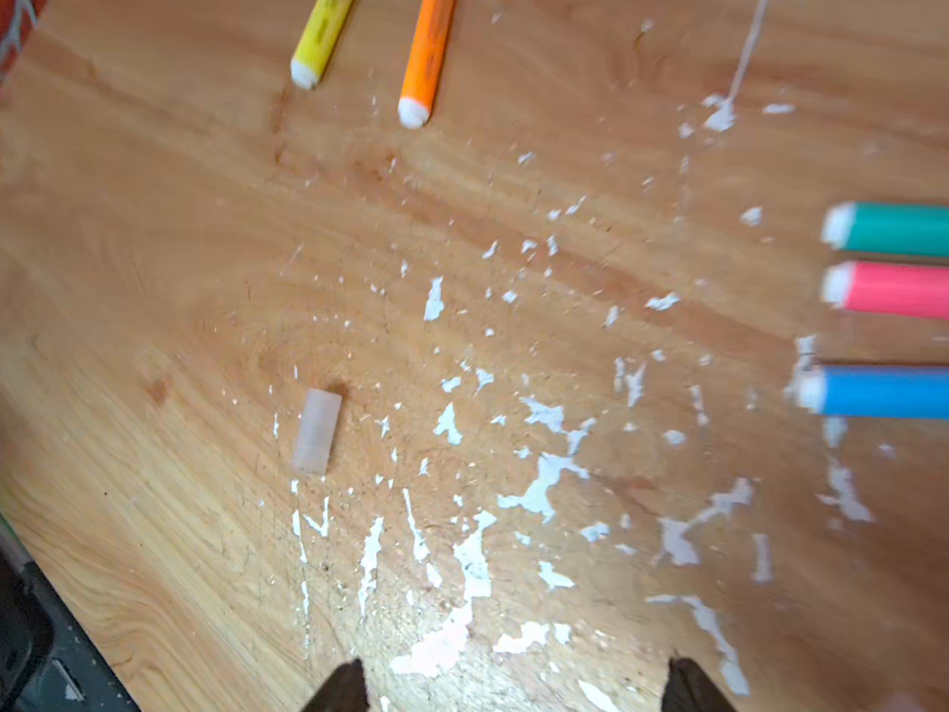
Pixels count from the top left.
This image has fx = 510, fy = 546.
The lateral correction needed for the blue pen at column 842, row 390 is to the right.
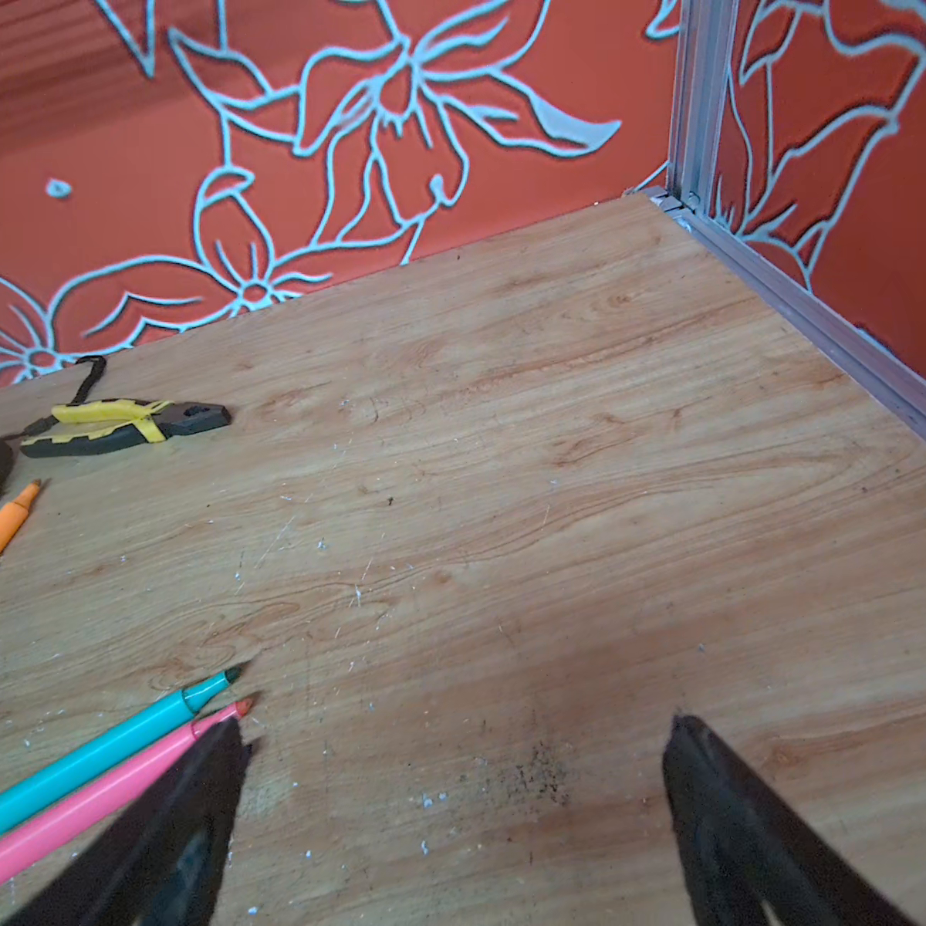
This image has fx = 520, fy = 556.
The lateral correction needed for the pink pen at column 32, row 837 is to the left.
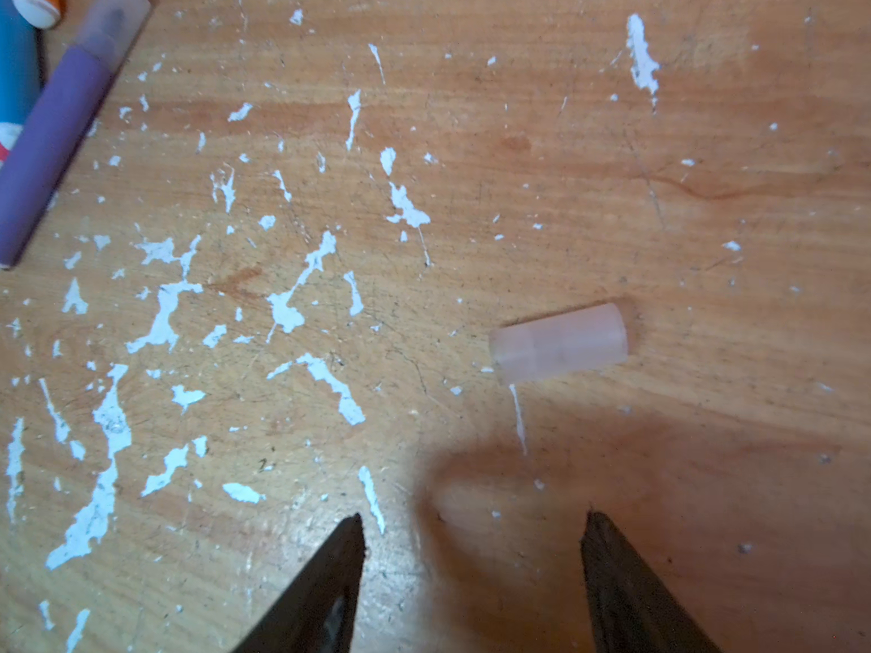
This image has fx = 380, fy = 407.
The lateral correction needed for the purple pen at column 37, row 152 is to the left.
